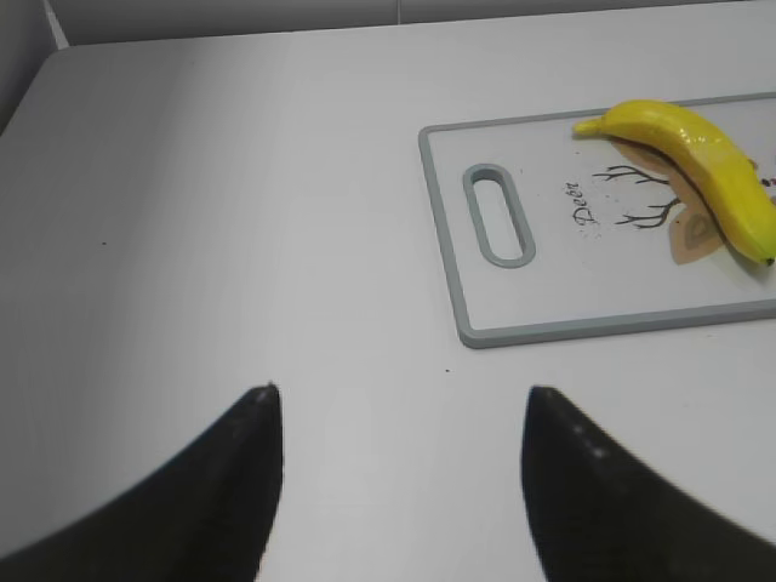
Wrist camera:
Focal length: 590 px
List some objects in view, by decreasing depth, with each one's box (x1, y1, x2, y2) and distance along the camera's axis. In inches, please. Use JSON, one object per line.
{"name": "yellow banana", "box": [574, 101, 776, 264], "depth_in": 16.8}
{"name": "white cutting board", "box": [420, 95, 776, 347], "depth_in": 16.5}

